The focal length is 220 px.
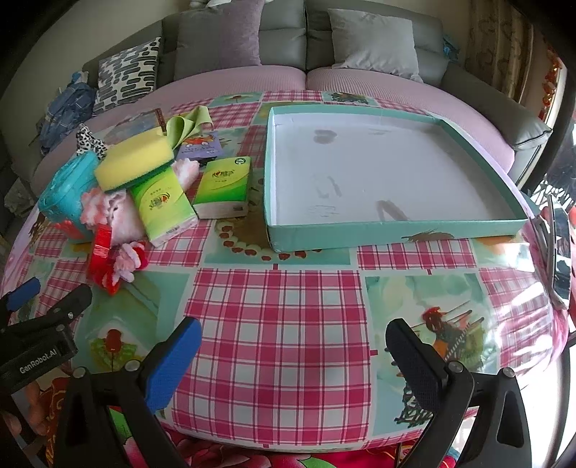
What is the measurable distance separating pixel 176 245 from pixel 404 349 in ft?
0.605

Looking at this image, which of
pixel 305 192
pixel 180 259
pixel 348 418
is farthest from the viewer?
pixel 305 192

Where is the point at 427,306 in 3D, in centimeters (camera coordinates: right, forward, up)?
(9.8, 13.6, -3.8)

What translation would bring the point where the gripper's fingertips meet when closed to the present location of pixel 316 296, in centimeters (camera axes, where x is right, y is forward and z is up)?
(1.6, 1.7, 0.8)

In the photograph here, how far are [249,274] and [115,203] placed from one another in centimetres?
14.4

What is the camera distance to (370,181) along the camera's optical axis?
0.207 meters

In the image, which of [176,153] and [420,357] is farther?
[176,153]

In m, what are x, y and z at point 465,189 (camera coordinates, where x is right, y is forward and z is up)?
(0.213, 0.202, 0.079)

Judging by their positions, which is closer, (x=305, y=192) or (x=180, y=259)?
(x=180, y=259)

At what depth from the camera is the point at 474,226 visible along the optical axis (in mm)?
149

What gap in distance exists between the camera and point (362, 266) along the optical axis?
0.522 feet

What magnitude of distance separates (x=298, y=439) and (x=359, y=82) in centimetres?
76.3

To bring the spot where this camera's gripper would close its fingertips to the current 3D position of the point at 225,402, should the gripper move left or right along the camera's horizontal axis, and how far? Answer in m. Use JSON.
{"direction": "left", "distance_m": 0.040}

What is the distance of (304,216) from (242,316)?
0.096 m

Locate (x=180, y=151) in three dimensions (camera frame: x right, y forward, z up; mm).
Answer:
(-135, 224, 126)

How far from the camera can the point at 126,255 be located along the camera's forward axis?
137mm

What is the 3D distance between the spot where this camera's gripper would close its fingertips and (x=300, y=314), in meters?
0.010

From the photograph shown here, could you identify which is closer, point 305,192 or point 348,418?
point 348,418

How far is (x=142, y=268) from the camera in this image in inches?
6.26

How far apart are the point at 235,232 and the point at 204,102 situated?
0.427 metres

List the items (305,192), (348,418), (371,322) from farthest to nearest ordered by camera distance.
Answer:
(305,192) > (371,322) > (348,418)

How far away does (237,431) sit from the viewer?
0.097m

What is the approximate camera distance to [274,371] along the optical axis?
0.116 meters

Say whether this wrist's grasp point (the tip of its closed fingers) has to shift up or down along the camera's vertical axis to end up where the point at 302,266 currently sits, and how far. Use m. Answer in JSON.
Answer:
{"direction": "up", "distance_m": 0.027}

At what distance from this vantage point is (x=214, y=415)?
3.96 inches

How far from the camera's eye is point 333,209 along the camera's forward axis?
187 millimetres

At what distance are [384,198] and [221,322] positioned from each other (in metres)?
0.175
